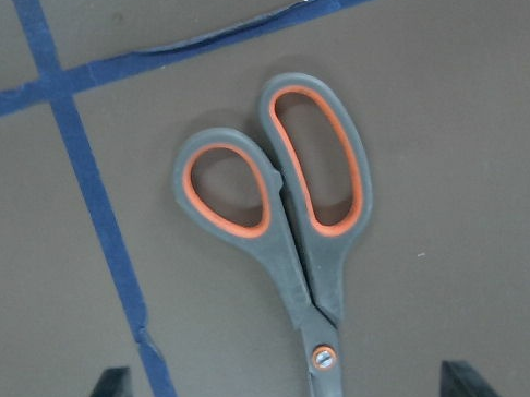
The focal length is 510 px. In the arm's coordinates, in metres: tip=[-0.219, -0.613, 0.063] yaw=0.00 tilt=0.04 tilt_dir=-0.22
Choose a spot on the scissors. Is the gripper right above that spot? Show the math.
Scissors: pixel (304, 259)
Where the gripper would land: (268, 311)
Error right in the image ~ 0.015 m
Error up in the image ~ 0.024 m
Image right, in the arm's axes = (cos(yaw), sin(yaw)) = (cos(0.00), sin(0.00)) = (1.000, 0.000)
Image up, in the arm's axes = (-sin(yaw), cos(yaw)) = (0.000, 1.000)
Move = error right * image right + error up * image up = 0.015 * (1.000, 0.000) + 0.024 * (0.000, 1.000) = (0.015, 0.024) m
New position = tip + move = (-0.219, -0.613) + (0.015, 0.024) = (-0.204, -0.589) m
Distance to move = sqrt(0.015**2 + 0.024**2) = 0.028 m
Lined up (within 0.02 m)? 0.028 >= 0.02, so no
